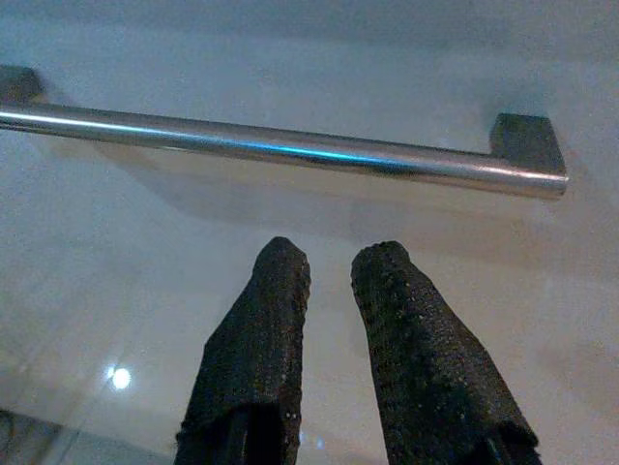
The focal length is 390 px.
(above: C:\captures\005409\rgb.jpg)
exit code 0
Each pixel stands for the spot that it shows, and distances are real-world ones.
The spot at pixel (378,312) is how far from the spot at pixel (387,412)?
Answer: 20 mm
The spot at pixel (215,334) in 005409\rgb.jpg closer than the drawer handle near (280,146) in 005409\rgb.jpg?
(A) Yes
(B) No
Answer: (A) Yes
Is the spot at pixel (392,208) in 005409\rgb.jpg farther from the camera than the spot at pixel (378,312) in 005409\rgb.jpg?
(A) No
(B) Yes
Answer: (B) Yes
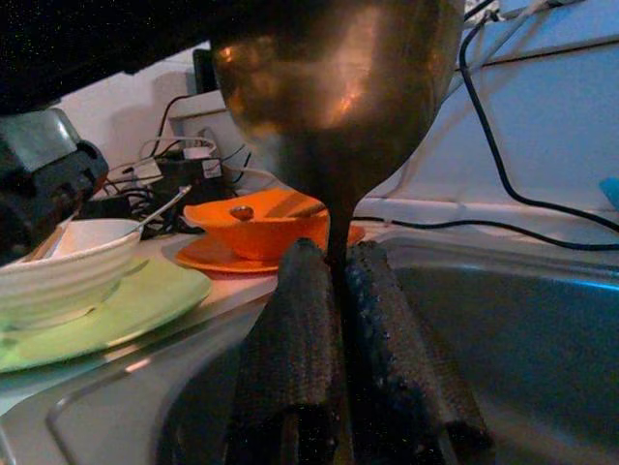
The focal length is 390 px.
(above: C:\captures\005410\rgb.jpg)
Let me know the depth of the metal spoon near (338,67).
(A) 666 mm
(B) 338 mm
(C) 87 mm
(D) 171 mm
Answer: (C) 87 mm
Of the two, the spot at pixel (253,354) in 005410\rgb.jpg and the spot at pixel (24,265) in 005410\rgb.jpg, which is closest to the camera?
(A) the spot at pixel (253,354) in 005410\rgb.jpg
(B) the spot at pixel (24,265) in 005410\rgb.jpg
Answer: (A) the spot at pixel (253,354) in 005410\rgb.jpg
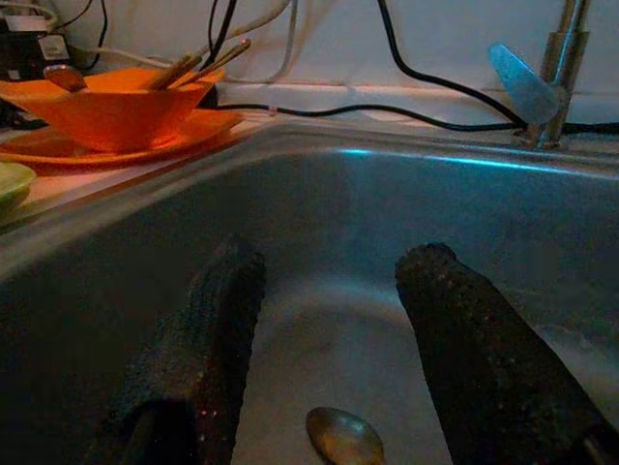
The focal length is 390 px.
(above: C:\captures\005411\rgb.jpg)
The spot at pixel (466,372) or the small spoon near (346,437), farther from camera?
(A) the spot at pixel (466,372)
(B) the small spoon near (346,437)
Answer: (B) the small spoon near (346,437)
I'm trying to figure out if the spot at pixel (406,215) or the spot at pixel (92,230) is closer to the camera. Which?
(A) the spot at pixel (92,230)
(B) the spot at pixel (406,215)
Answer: (A) the spot at pixel (92,230)
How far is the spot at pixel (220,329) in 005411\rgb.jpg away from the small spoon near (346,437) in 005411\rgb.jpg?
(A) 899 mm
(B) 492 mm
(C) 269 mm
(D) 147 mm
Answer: (C) 269 mm
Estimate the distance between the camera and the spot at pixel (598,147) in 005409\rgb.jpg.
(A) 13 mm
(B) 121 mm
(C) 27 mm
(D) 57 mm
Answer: (B) 121 mm
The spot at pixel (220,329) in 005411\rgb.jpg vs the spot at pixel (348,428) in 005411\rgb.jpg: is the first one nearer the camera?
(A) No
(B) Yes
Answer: (B) Yes
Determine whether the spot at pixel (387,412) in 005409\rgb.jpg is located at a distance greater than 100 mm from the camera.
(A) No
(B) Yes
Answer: (A) No
